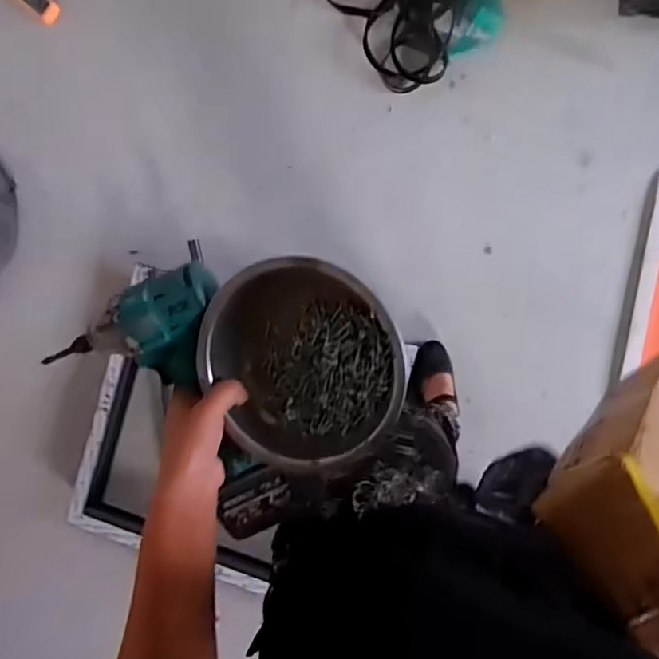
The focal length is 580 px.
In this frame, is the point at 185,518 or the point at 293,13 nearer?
the point at 185,518

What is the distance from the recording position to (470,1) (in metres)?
1.401

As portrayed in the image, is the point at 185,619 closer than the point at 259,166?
Yes

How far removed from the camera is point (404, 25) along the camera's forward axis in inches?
55.89

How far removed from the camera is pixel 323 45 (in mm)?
1429

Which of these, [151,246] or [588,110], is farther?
[151,246]

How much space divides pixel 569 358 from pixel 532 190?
419mm

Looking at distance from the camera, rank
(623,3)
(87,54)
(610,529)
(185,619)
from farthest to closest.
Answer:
(87,54), (623,3), (610,529), (185,619)

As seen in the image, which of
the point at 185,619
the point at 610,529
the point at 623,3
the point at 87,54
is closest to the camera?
the point at 185,619

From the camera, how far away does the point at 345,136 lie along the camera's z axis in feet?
4.757

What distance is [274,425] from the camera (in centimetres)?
54.7

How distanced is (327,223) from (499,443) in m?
0.688

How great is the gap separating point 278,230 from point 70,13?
31.31 inches

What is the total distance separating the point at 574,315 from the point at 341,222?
0.610m

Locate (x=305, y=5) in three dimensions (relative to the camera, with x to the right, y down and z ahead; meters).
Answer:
(-0.058, -0.794, 1.429)

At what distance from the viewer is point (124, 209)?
152.8 centimetres

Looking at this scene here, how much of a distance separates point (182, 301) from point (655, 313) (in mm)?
1242

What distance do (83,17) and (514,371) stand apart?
143.0 cm

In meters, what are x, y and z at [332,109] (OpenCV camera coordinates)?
(0.007, -0.544, 1.445)

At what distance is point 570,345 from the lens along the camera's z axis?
1401 mm

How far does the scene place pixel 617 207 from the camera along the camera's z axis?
4.522ft

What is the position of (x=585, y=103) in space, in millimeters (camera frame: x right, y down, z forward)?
(600, -529, 1364)

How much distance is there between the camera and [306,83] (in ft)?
4.722
